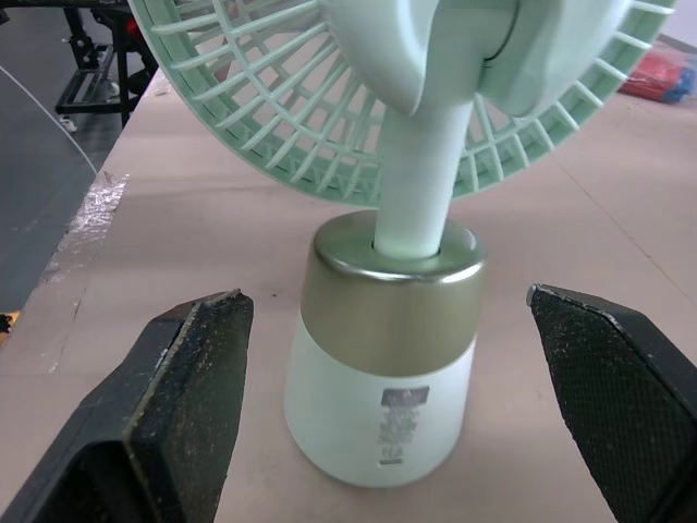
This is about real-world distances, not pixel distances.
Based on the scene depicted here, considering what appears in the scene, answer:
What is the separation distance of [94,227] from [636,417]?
30.7cm

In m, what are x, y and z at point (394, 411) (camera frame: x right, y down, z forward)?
(0.015, 0.049, 0.139)

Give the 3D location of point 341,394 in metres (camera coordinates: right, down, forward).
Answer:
(-0.003, 0.044, 0.141)

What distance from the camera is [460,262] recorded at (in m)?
0.126

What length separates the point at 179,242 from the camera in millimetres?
273

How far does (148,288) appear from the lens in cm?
24.2

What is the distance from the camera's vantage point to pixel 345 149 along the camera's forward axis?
13.0 centimetres

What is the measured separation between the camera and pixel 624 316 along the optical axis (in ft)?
0.235

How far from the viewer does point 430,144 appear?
9.7cm

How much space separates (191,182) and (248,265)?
4.30 inches

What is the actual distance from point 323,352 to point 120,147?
31.9 centimetres

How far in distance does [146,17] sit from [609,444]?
0.432 feet

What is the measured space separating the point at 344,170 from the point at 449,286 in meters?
0.048

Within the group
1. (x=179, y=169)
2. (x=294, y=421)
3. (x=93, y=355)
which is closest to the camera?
(x=294, y=421)

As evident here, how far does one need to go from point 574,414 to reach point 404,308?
0.052m

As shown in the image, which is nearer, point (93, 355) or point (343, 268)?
point (343, 268)

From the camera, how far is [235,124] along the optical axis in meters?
0.121

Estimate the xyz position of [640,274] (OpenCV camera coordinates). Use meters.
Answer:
(0.185, 0.008, 0.269)

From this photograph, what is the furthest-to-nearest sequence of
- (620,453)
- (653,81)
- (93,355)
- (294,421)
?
1. (653,81)
2. (93,355)
3. (294,421)
4. (620,453)

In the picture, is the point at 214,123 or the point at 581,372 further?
the point at 214,123

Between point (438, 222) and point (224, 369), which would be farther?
point (438, 222)

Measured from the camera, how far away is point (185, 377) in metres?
0.062

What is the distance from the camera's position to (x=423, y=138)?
96mm
